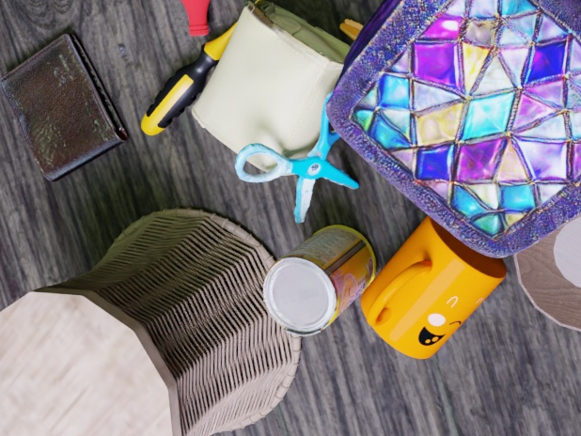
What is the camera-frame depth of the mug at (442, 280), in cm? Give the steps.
Edges: (467, 246), (385, 342)
Real span parallel to the image plane ≈ 10.1 cm
Span in pixels = √((467 − 385)² + (342 − 246)²) = 126 px
Focal length ≈ 860 px
Depth = focal length × real span ÷ span in pixels = 860 × 10.1 ÷ 126 = 68.9 cm
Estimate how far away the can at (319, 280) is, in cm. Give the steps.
Edges: (275, 320), (362, 235)
Real span parallel to the image plane ≈ 10.3 cm
Span in pixels = √((362 − 275)² + (320 − 235)²) = 122 px
Depth = focal length × real span ÷ span in pixels = 860 × 10.3 ÷ 122 = 72.6 cm
